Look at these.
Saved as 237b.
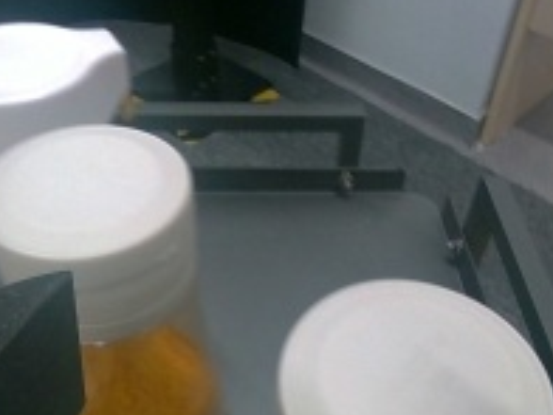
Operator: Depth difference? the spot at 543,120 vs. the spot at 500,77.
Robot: 0.30 meters.
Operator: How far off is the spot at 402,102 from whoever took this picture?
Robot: 1.92 meters.
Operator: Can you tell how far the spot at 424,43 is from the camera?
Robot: 1.76 meters.
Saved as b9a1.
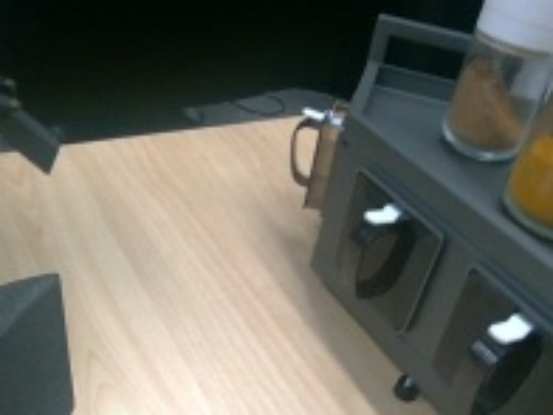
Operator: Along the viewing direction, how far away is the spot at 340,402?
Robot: 0.39 meters.
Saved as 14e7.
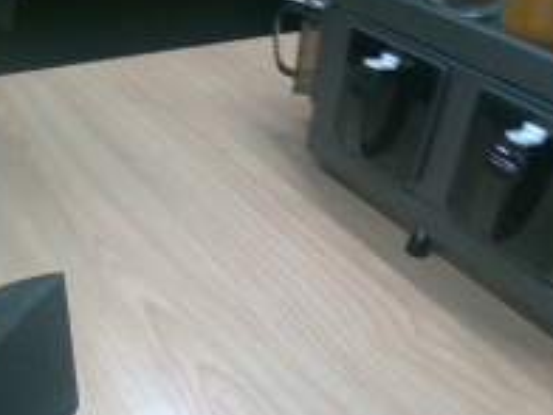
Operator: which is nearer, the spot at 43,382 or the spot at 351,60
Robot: The spot at 43,382.
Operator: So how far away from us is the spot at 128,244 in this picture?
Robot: 0.39 meters.
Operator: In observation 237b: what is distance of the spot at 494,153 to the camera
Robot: 1.82 meters.
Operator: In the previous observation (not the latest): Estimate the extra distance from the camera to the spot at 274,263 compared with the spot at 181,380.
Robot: 0.12 meters.
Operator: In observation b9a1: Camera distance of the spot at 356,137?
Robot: 0.42 meters.
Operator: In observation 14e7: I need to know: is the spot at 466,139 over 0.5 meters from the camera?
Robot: No.
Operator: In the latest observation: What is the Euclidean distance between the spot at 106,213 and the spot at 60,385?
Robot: 0.34 meters.
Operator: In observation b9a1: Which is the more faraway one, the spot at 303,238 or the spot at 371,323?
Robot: The spot at 303,238.
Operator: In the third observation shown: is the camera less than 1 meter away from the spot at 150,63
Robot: Yes.
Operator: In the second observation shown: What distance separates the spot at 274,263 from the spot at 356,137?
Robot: 0.14 meters.
